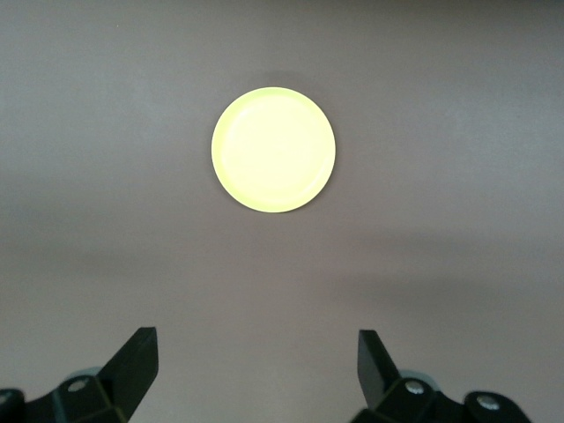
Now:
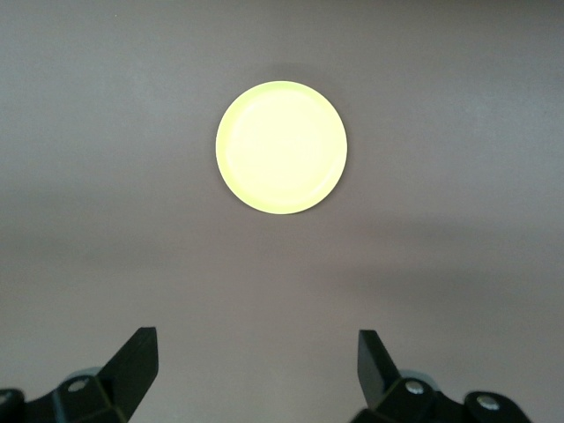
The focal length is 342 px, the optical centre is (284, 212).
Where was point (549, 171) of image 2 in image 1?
[524, 171]
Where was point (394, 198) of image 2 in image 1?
[380, 197]
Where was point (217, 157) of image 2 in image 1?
[212, 158]
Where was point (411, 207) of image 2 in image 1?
[396, 206]
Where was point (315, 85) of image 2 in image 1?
[305, 92]
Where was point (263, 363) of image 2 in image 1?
[257, 358]
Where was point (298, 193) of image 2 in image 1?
[290, 193]
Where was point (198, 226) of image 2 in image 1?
[194, 225]
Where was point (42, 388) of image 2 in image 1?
[42, 388]
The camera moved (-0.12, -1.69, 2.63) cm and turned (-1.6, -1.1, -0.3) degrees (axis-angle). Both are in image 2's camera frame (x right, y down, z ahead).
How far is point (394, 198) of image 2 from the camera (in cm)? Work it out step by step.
Match in image 1: (380, 197)
Lens distortion: small
Corrected for the turn = (380, 197) rotated by (1.6, 1.1, 0.3) degrees = (387, 188)
Parallax in y = 188 − 198 = -10 px
Pixels from centre = 188 − 212 = -24 px
Depth = (focal length × move down − pixels from centre × move ahead) ÷ parallax = (342 × (-1.69) − (-24) × 2.63) ÷ (-10) = (-577.98 − (-63.12)) ÷ (-10) = -514.86 ÷ (-10) = 51.5 cm
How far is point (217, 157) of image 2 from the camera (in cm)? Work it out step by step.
Match in image 1: (212, 158)
Lens distortion: small
Corrected for the turn = (212, 158) rotated by (1.6, 1.1, 0.3) degrees = (219, 148)
Parallax in y = 148 − 157 = -9 px, too small to triangulate
Depth by eye ≈ 49.0 cm
